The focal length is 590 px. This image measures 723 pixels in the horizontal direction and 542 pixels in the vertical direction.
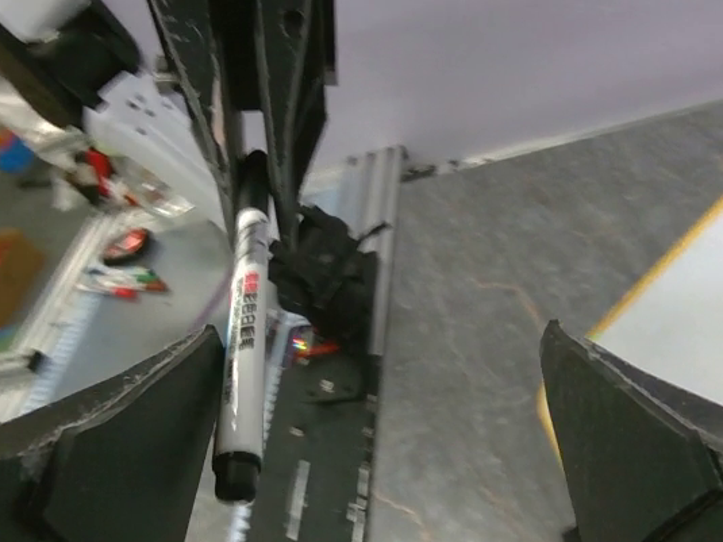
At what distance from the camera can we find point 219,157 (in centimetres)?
21.3

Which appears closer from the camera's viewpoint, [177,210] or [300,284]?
[300,284]

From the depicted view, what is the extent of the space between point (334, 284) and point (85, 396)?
18.28 inches

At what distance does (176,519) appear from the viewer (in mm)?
117

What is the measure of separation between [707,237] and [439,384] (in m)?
0.271

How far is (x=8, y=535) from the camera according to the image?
6.7cm

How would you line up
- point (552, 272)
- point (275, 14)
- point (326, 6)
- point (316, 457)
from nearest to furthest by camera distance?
point (275, 14) → point (326, 6) → point (316, 457) → point (552, 272)

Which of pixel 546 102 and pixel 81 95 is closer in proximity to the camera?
pixel 81 95

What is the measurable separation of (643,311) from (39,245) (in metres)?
3.131

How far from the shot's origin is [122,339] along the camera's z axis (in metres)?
0.797

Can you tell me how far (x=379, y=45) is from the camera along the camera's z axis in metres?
0.738

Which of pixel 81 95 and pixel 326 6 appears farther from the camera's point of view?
pixel 81 95

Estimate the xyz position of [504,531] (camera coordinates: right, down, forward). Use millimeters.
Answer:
(110, 200, 441)

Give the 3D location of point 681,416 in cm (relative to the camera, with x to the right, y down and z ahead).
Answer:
(4.8, 2.2, 8.5)

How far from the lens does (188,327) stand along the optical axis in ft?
2.490

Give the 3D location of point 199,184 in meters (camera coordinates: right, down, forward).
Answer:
(-0.141, -0.076, 0.517)

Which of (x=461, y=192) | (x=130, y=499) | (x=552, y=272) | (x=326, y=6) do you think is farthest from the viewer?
(x=461, y=192)

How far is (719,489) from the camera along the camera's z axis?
68 mm

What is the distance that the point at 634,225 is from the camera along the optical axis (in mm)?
585

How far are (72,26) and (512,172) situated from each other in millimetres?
488

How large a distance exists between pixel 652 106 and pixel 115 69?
0.638 metres

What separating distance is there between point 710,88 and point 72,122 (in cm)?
72.4

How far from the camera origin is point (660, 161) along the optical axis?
0.628m
